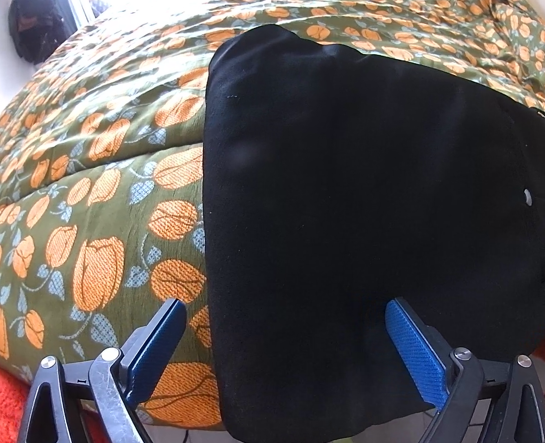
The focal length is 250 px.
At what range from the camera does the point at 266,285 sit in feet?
0.332

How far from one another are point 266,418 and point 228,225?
88 mm

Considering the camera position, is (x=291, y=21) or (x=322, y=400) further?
(x=291, y=21)

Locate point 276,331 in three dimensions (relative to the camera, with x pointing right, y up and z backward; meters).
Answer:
(0.001, -0.045, -0.096)

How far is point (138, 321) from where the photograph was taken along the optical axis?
0.115 m

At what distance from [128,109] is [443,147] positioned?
27.0 centimetres

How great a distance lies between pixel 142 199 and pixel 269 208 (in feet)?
0.319

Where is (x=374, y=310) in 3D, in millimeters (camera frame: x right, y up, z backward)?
(50, -43, -111)

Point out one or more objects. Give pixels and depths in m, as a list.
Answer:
- olive quilt [95,213]: 0.151 m
- black pants [368,205]: 0.116 m

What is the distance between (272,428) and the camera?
3.30 inches

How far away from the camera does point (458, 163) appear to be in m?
0.111

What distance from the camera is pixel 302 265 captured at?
0.106 m

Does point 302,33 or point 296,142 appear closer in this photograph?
point 296,142

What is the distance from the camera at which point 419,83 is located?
11.6 centimetres

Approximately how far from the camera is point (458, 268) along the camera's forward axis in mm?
107

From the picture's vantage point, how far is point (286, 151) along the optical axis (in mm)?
112

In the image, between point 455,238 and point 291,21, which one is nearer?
point 455,238

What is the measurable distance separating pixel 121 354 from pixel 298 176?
10.1cm
